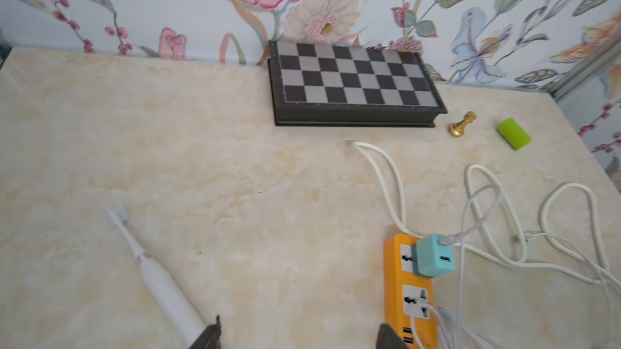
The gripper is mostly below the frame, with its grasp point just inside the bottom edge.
Please estimate the fingertips' distance from the teal adapter at (432, 256). Measure in cm. No need to be exact. Just the number.
25

need to line the fingers up with the white electric toothbrush at (176, 307), which way, left or right?
left

Should the end effector go left or right so it's aligned with the power strip at (409, 289)?
right

How far must the end effector move forward until its tips are level with the white electric toothbrush at (176, 307)? Measure in cm. No need to be exact. Just the number.
13

